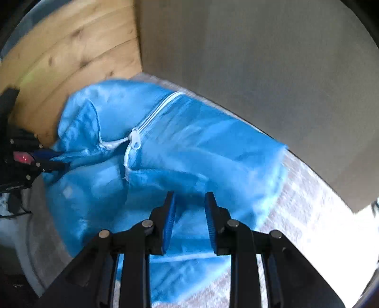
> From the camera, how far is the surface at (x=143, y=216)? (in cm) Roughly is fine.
11
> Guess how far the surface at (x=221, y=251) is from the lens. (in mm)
62
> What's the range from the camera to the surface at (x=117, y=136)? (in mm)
159
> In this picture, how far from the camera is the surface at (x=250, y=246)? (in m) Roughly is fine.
0.05
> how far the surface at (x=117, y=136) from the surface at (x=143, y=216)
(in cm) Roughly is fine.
10
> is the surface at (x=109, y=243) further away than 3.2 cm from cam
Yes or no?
yes
